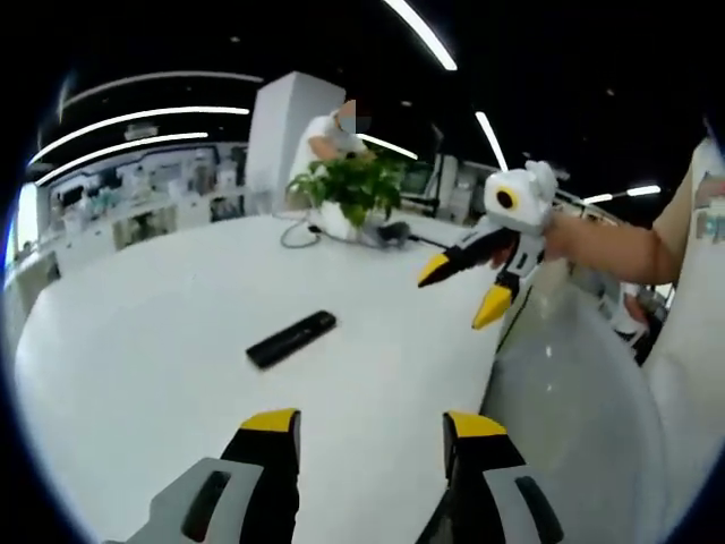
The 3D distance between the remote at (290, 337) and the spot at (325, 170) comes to 62.5 cm.
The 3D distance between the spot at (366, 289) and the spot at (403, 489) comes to 38.6 cm.
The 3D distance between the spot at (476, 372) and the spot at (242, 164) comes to 402.5 cm.
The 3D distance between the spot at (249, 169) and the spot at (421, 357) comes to 321.1 cm.
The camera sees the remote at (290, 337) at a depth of 31.5 cm.
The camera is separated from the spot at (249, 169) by 250.7 cm.
